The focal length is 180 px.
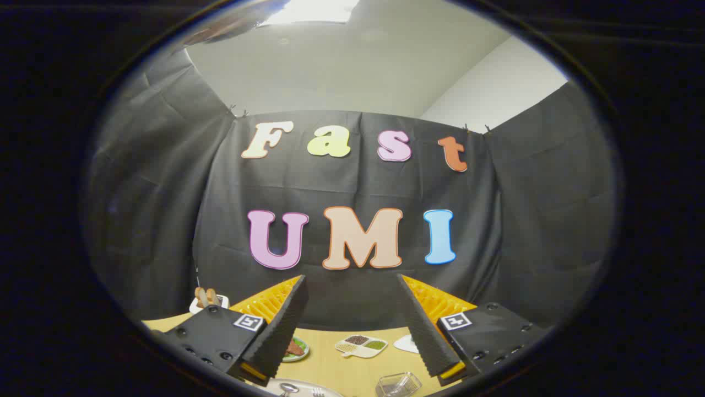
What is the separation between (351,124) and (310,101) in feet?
6.182

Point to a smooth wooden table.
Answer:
(330, 361)

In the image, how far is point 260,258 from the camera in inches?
27.23

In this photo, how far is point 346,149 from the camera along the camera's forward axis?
2.963 feet

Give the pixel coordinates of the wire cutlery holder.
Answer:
[397,384]

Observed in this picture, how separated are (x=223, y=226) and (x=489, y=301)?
57.91 inches

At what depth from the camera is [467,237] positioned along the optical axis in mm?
772

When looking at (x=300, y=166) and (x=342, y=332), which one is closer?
(x=342, y=332)

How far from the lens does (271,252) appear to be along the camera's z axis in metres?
0.711

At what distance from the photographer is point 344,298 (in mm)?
677

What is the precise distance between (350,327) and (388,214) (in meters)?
0.633

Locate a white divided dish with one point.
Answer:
[361,346]

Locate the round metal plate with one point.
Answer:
(302, 389)

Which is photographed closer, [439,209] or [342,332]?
[342,332]

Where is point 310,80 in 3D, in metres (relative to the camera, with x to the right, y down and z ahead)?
(-0.619, -1.948, 1.835)

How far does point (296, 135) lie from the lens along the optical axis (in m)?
0.918

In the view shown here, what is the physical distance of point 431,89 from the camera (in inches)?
75.69

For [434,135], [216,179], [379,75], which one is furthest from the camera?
[379,75]

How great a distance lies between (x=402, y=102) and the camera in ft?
7.523

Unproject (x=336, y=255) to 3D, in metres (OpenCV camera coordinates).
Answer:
(-0.082, 0.241, 0.728)

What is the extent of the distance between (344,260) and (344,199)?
306 millimetres
